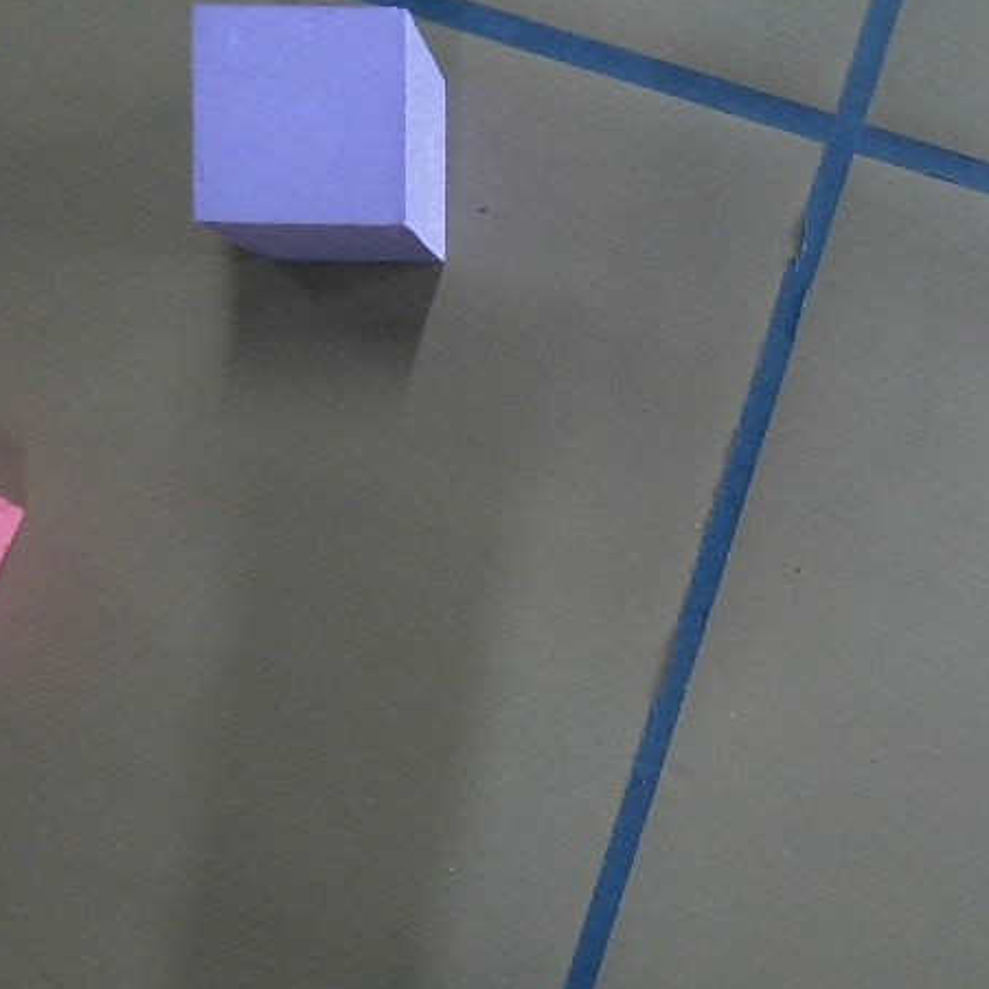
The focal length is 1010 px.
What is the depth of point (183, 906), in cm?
35.3
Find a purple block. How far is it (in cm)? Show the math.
Location: (319, 99)
Endpoints: (194, 132), (444, 132)
Span in the image = 444 - 194 = 250 px
Real span ≈ 7.4 cm
Distance from the camera = focal length · real span / span in the image = 1010 · 7.4 / 250 = 29.9 cm
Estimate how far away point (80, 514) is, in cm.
34.5
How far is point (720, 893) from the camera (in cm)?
35.5
